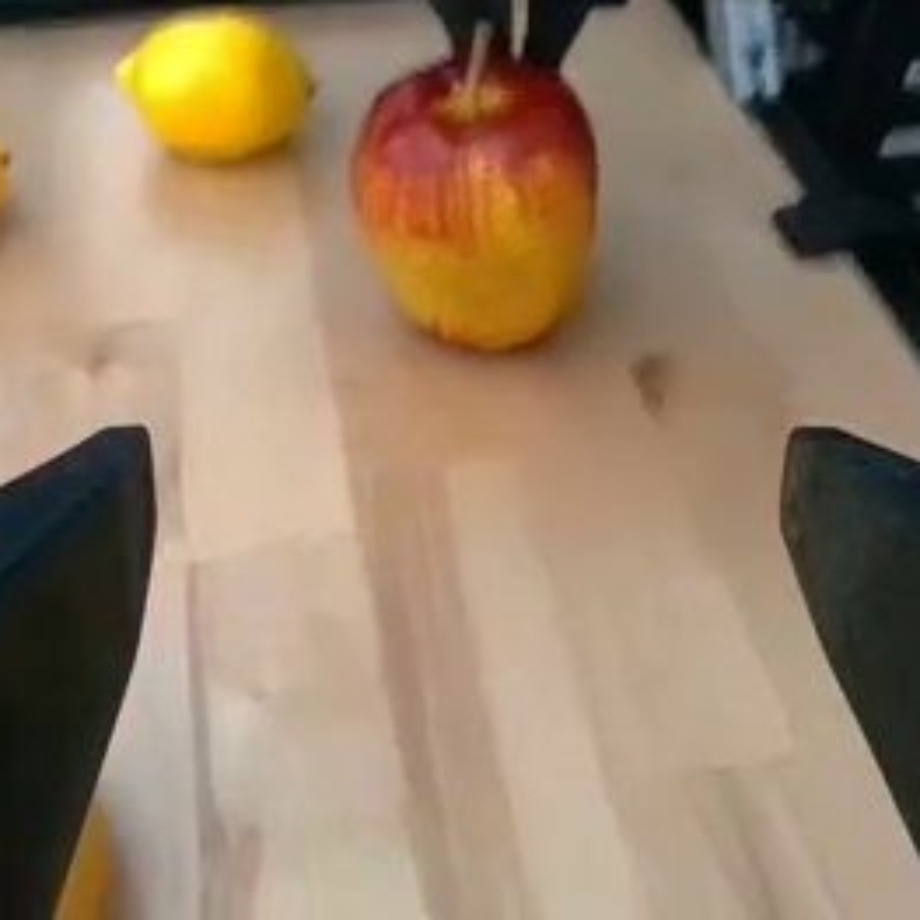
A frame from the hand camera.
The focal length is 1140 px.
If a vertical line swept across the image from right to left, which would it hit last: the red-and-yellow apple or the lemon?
The lemon.
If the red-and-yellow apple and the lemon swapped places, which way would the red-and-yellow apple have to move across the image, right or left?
Left.
